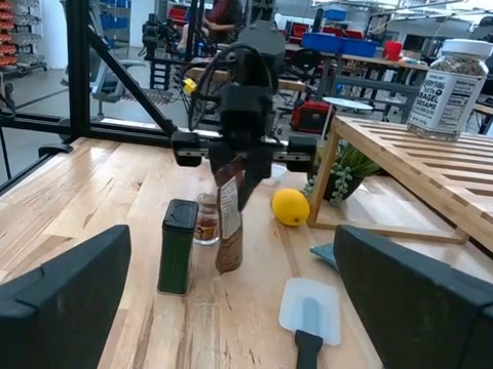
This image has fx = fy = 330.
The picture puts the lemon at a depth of 0.482 m.
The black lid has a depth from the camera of 0.321 m.
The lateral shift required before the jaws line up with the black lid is 0.032 m to the left.
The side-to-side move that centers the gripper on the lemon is 0.115 m to the right.
